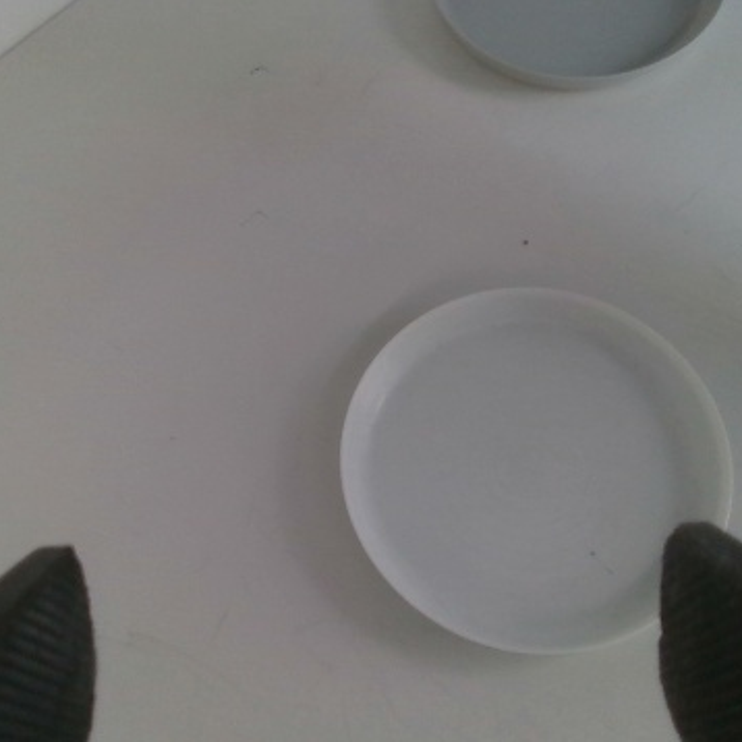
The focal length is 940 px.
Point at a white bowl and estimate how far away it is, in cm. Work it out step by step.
Location: (537, 463)
Endpoints: (422, 614), (639, 321)
Size in pixels = sqrt((639 - 422)^2 + (614 - 321)^2) = 365 px
Actual size ≈ 18.5 cm
Depth = focal length * actual size / size in pixels = 940 * 18.5 / 365 = 47.6 cm
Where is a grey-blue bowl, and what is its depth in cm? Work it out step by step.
Location: (581, 27)
Endpoints: (461, 42), (691, 42)
Size in pixels = 691 - 461 = 230 px
Actual size ≈ 14.2 cm
Depth = focal length * actual size / size in pixels = 940 * 14.2 / 230 = 58.0 cm
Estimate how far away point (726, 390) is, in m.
0.486
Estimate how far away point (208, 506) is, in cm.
48.0
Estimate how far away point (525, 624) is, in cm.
42.7
